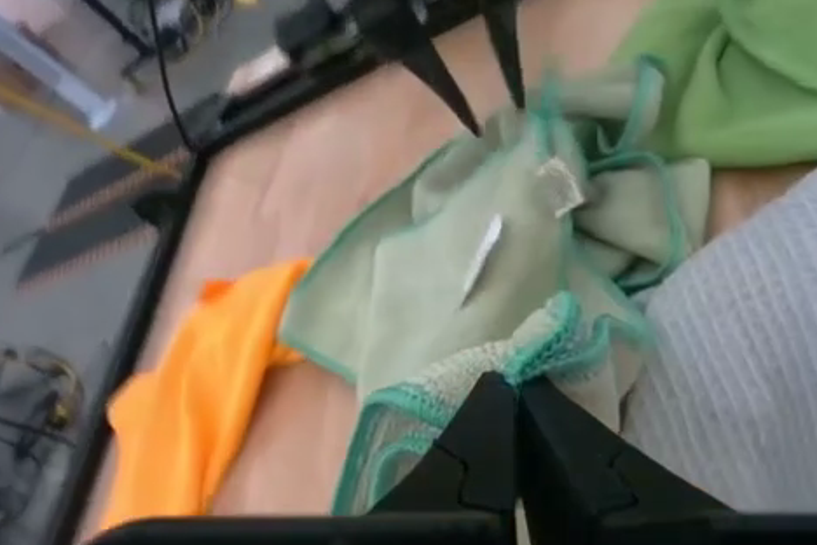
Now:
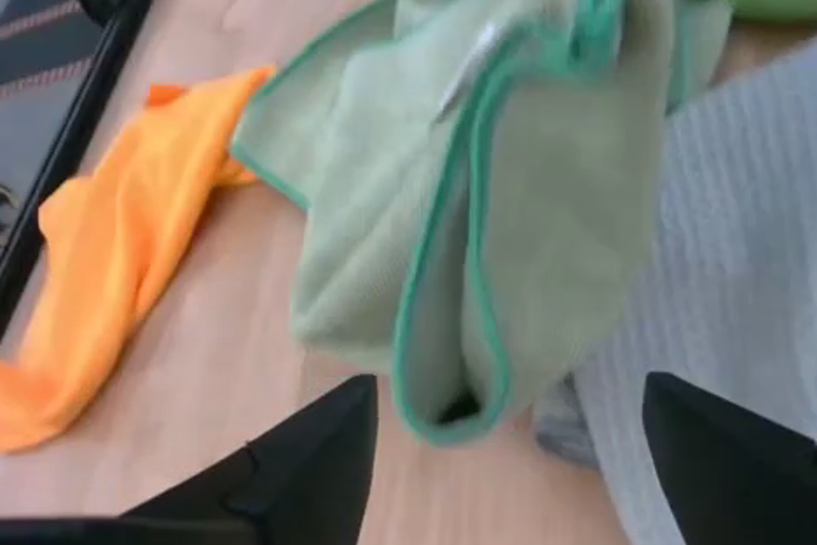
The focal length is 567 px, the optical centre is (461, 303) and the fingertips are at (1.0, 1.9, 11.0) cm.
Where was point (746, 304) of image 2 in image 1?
[778, 446]
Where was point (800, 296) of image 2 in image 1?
out of view
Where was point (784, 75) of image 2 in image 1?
[768, 226]
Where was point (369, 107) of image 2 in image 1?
[401, 288]
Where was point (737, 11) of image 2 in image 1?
[713, 166]
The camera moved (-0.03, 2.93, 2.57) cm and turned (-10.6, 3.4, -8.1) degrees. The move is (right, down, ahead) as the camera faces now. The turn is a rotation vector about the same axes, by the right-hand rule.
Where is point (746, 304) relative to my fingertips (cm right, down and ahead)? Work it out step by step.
Same point in image 1: (778, 446)
Lens distortion: small
Corrected for the turn = (778, 446) rotated by (10.6, -3.4, 8.1) degrees = (711, 374)
Parallax in y = 374 - 304 = 70 px
Pixels from centre = 374 - 303 = 71 px
Depth = (focal length * move down - pixels from centre * move ahead) / parallax = (567 * 2.93 - 71 * 2.57) / 70 = (1661.31 - 182.47) / 70 = 1478.84 / 70 = 21.1 cm
Right of the camera = (x - centre x) * depth / focal length = (746 - 461) * 21.1 / 567 = 10.6 cm
Down from the camera = (y - centre y) * depth / focal length = (304 - 303) * 21.1 / 567 = 0.0 cm
From the fingertips = (right, down, depth) - fingertips = (10.6, 0.0, 21.1) - (1.0, 1.9, 11.0) = (9.6, -1.9, 10.1) cm
Between the fingers? no
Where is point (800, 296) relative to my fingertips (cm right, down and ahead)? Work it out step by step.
Same point in image 1: out of view, so can't triangulate
Estimated depth ~ 18.7 cm
Right of the camera = (x - centre x) * depth / focal length = (800 - 461) * 18.7 / 567 = 11.2 cm
Down from the camera = (y - centre y) * depth / focal length = (296 - 303) * 18.7 / 567 = -0.2 cm
From the fingertips = (right, down, depth) - fingertips = (11.2, -0.2, 18.7) - (1.0, 1.9, 11.0) = (10.2, -2.1, 7.7) cm
Between the fingers? no
